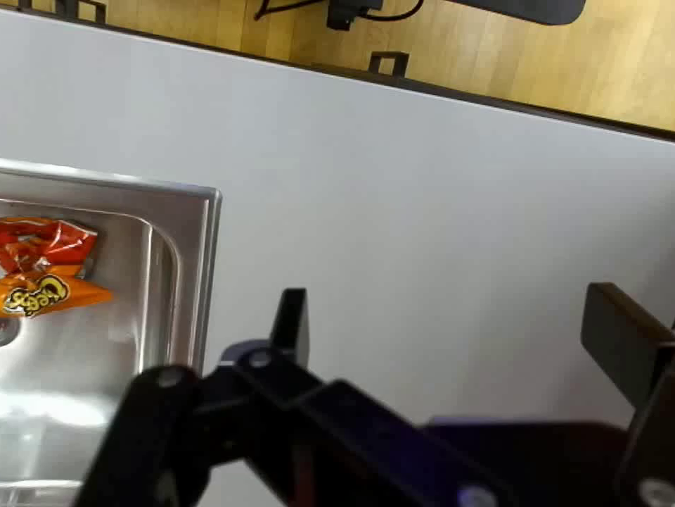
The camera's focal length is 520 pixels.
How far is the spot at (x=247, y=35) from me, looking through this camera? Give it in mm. 1260
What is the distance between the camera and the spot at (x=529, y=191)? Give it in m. 0.505
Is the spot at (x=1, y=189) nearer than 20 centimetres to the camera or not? no
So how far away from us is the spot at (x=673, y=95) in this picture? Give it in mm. 1527
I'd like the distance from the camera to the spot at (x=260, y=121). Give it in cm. 44.6
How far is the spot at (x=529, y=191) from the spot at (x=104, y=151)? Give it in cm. 39.1
